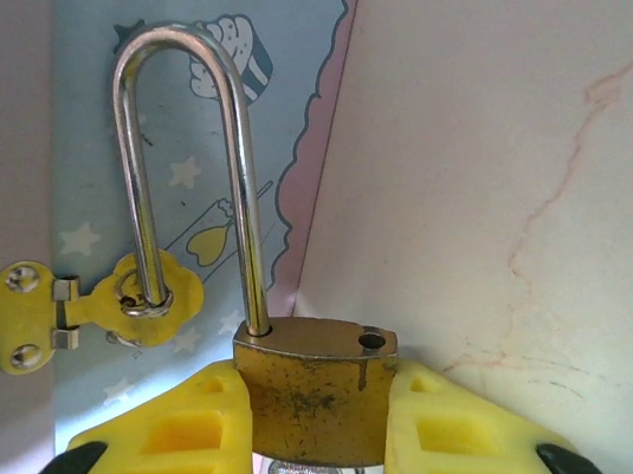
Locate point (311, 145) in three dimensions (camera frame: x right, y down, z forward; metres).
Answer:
(-0.001, -0.021, 0.109)

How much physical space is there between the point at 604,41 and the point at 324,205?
6.6cm

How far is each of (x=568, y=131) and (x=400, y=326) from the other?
1.94 inches

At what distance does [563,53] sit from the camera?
0.222 feet

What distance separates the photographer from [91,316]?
9.3 centimetres

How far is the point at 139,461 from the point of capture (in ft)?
0.198

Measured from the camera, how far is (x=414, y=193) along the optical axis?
0.092 meters

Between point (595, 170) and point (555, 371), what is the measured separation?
0.103ft

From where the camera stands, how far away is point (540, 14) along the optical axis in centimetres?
7.0

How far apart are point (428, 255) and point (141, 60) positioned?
0.062m

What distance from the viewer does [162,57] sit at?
8.2 cm

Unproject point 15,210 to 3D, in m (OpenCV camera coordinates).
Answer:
(-0.050, -0.004, 0.077)

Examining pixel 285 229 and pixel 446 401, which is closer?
pixel 446 401

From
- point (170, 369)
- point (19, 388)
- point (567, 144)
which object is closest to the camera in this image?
point (567, 144)

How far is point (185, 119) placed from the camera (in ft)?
0.296

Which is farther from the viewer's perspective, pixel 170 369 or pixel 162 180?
pixel 170 369

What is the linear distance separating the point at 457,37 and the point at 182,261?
7.2 cm

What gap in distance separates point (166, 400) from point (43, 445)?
1.55 inches

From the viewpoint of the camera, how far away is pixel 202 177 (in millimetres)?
98

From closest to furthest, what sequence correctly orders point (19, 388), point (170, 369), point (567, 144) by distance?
1. point (567, 144)
2. point (19, 388)
3. point (170, 369)

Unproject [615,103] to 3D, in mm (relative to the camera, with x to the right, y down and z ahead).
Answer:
(41, -18, 63)

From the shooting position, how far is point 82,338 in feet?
0.311
